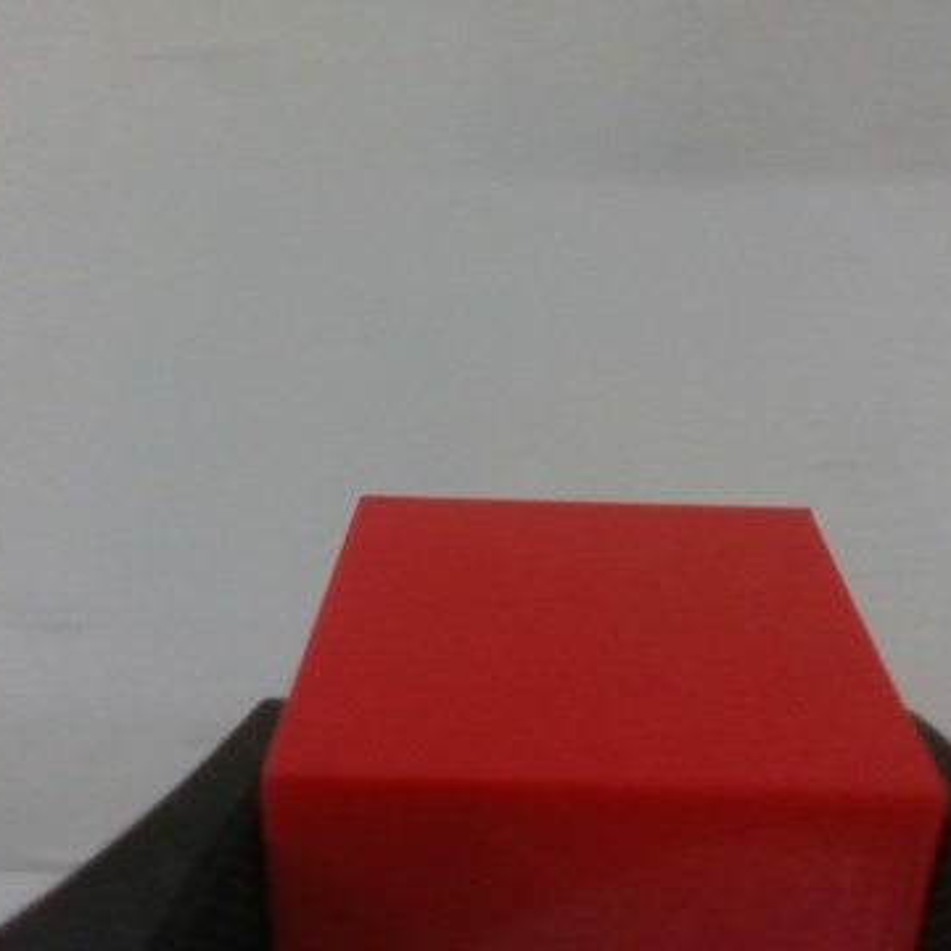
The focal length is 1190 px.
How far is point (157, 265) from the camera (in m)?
0.230
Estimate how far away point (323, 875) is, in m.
0.092
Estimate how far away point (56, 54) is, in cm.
22.4
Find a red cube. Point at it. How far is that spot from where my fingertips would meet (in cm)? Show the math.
Where the fingertips would meet: at (579, 792), depth ≈ 11.9 cm
Red cube: at (598, 764), depth ≈ 9.2 cm
Ahead = object depth - fingertip depth = 9.2 - 11.9 = -2.7 cm
Right of the fingertips ≈ 0.0 cm
Down from the fingertips ≈ -0.9 cm
Distance = sqrt(ahead^2 + right^2 + down^2) = sqrt((-2.7)^2 + 0.0^2 + (-0.9)^2) = 2.8 cm
